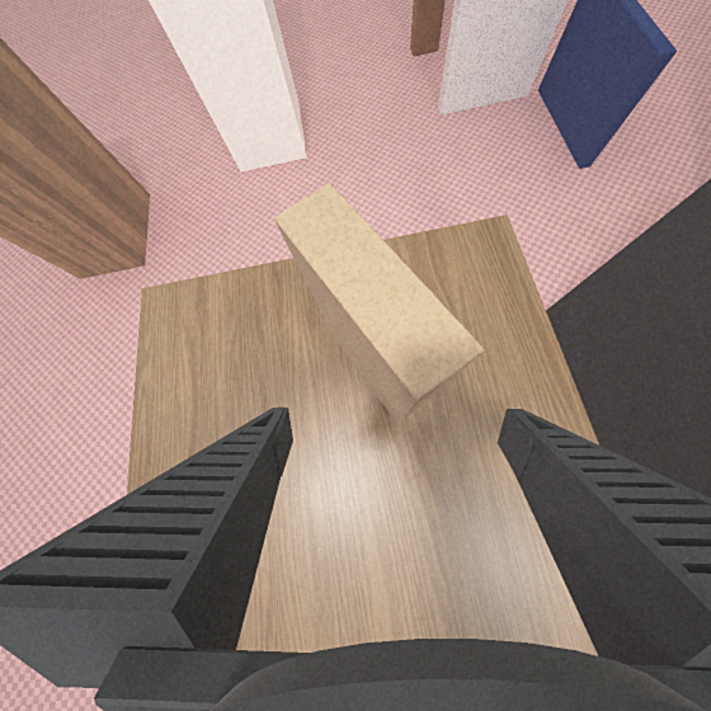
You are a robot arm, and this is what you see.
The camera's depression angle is 73°.
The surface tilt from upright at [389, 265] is 90°.
